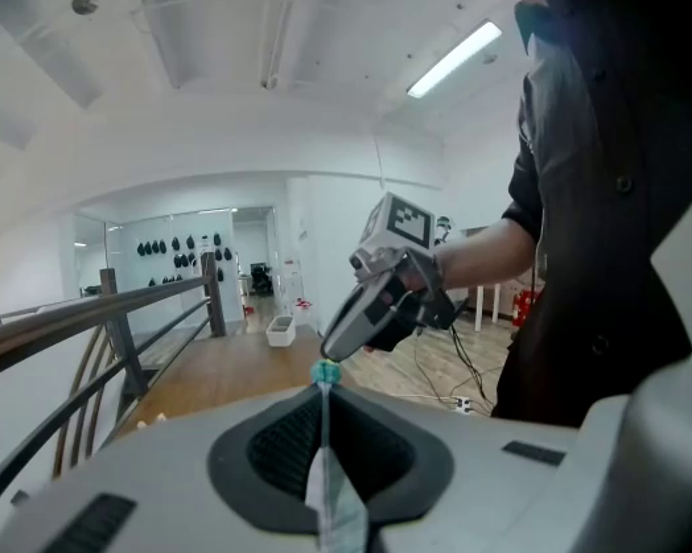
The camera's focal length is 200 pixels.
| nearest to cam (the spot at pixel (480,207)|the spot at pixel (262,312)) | the spot at pixel (480,207) |
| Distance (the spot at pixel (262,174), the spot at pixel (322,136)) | 3.1 feet |
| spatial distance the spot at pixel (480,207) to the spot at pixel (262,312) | 15.5 feet |
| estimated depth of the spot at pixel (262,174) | 6.9 feet |
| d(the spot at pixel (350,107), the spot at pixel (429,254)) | 10.6 feet |
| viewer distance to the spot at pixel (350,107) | 7.8 feet |
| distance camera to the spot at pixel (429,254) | 0.7 feet |
